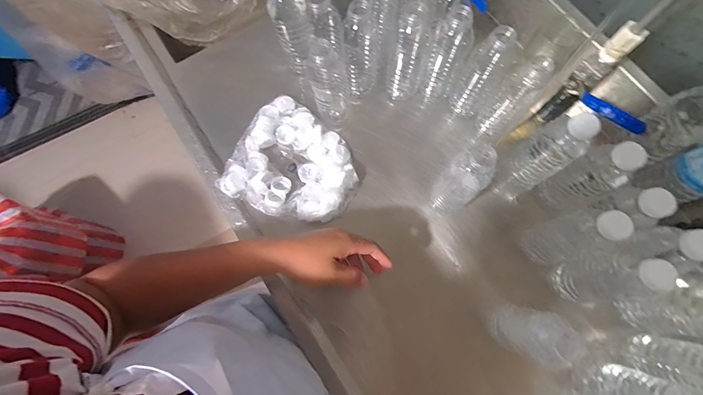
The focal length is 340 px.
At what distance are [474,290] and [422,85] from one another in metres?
0.348

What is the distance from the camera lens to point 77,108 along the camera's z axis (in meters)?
1.551

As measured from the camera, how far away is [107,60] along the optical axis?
1273 millimetres

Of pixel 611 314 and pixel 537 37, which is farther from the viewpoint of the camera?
pixel 537 37

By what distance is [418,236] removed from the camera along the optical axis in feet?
1.765

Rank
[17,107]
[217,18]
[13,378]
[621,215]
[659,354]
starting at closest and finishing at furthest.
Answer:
[13,378]
[621,215]
[659,354]
[217,18]
[17,107]

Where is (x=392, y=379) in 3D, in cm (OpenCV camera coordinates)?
(5.8, 25.5, 47.7)

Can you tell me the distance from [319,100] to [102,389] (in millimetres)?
438

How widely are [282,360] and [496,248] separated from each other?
371mm

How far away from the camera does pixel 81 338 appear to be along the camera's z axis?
10.02 inches

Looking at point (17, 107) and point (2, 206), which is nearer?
point (2, 206)

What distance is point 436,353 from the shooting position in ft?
1.593

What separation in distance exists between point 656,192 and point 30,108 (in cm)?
246.2

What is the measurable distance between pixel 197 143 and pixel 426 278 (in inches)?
16.95

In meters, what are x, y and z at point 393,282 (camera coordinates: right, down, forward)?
(0.065, 0.132, 0.531)

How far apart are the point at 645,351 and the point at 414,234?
0.339 metres

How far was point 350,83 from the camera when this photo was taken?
1.896ft

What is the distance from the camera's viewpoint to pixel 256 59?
78.4cm

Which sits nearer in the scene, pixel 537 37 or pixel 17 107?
pixel 537 37

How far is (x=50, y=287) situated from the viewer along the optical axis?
26.2cm

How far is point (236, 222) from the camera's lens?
54.6cm

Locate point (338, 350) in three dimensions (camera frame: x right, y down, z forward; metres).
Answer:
(-0.018, 0.223, 0.495)

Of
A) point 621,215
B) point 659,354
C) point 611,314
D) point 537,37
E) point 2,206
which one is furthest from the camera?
point 2,206
